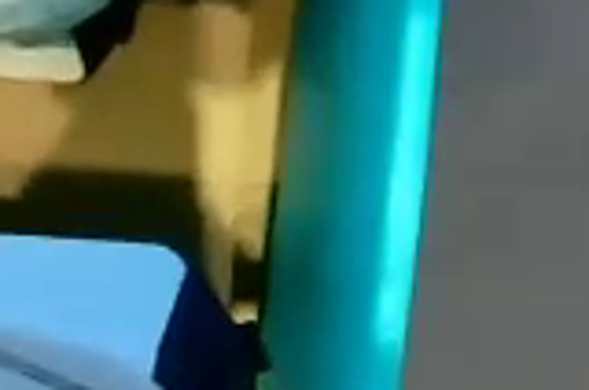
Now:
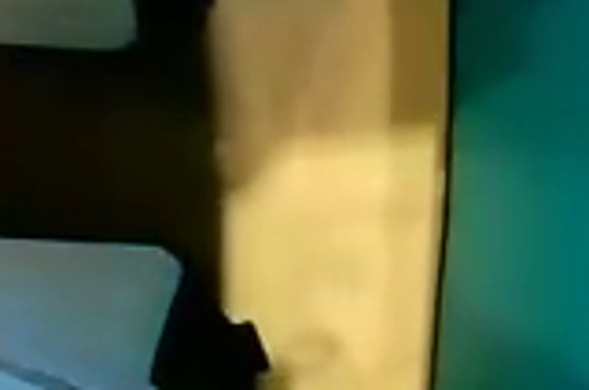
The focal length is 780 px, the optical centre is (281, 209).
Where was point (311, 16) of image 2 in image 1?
[196, 58]
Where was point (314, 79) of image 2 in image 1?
[196, 98]
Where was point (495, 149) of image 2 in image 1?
[294, 149]
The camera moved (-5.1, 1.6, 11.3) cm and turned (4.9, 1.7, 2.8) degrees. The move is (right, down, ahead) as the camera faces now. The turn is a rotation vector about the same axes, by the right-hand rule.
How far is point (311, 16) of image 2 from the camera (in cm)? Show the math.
Same point in image 1: (196, 58)
Lens distortion: small
Corrected for the turn = (196, 58) rotated by (-4.9, -1.7, -2.8) degrees = (168, 131)
Parallax in x = 168 − 311 = -143 px
Pixels from centre = 168 − 281 = -113 px
Depth = (focal length × move right − pixels from centre × move ahead) ÷ parallax = (780 × (-5.1) − (-113) × 11.3) ÷ (-143) = (-3978 − (-1276.9)) ÷ (-143) = -2701.1 ÷ (-143) = 18.9 cm
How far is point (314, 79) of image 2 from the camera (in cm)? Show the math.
Same point in image 1: (196, 98)
Lens distortion: small
Corrected for the turn = (196, 98) rotated by (-4.9, -1.7, -2.8) degrees = (170, 170)
Parallax in x = 170 − 314 = -144 px
Pixels from centre = 170 − 281 = -111 px
Depth = (focal length × move right − pixels from centre × move ahead) ÷ parallax = (780 × (-5.1) − (-111) × 11.3) ÷ (-144) = (-3978 − (-1254.3)) ÷ (-144) = -2723.7 ÷ (-144) = 18.9 cm
